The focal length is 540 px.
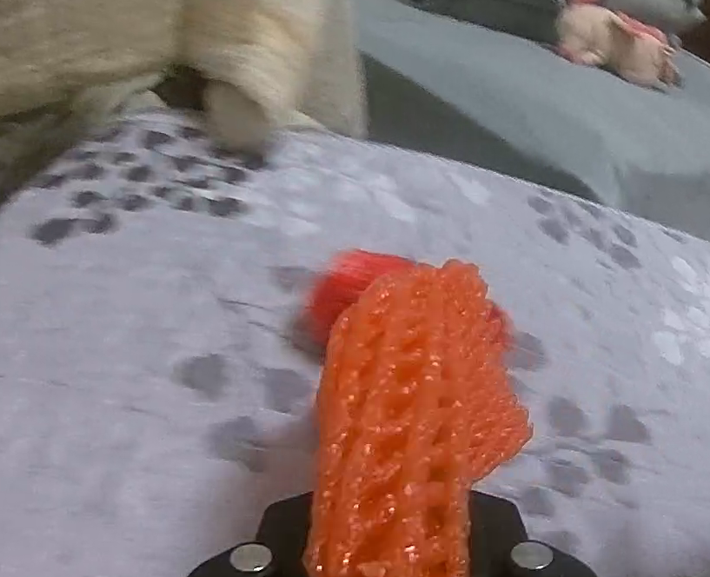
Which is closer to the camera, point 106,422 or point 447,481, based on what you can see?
point 447,481

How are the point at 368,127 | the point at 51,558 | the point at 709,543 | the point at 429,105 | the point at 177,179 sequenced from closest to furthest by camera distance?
1. the point at 51,558
2. the point at 709,543
3. the point at 177,179
4. the point at 429,105
5. the point at 368,127

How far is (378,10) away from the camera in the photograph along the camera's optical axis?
1.108m

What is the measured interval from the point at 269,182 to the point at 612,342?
0.227 m

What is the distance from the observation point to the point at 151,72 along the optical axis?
1.307 ft

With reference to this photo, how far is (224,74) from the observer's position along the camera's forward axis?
33.2cm

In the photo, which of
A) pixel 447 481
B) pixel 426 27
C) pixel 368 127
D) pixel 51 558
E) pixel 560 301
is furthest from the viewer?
pixel 426 27

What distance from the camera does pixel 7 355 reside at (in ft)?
0.650

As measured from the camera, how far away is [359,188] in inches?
13.50

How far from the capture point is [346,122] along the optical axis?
0.562 meters

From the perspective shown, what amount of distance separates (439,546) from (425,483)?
0.035 ft

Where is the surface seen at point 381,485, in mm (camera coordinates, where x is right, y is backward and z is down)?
(4, -79, 31)

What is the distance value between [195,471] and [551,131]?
24.34 inches

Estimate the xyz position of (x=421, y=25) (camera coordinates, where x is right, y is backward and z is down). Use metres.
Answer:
(0.135, -1.033, -0.562)

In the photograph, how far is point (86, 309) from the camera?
0.744ft

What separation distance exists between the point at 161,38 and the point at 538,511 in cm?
41.9

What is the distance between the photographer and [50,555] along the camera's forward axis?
0.459ft

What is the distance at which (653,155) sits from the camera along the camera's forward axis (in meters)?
0.662

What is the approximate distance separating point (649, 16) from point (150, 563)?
4.884 ft

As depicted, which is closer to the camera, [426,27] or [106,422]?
[106,422]

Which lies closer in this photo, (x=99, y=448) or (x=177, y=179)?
(x=99, y=448)

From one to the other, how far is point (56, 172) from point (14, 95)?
87mm

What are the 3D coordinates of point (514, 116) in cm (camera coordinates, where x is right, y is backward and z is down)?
(21.2, -67.1, -23.4)
